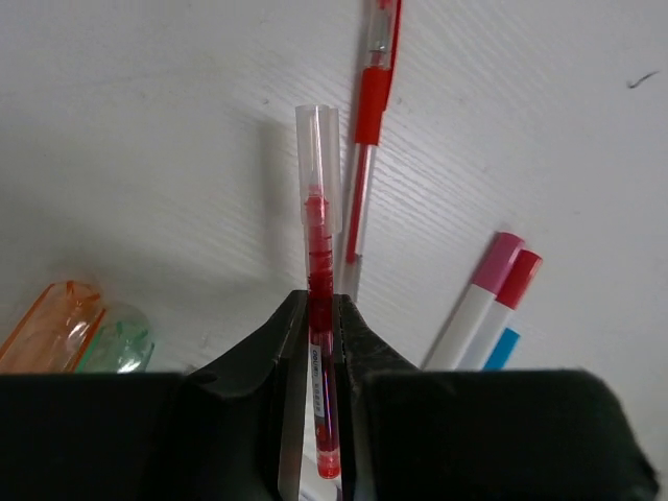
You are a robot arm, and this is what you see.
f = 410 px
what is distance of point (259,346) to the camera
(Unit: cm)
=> About 9.4 cm
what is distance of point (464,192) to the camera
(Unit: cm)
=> About 19.2 cm
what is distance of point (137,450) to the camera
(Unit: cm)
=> About 3.2 cm
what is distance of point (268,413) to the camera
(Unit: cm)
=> About 6.8 cm
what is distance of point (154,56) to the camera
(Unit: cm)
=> About 14.1 cm
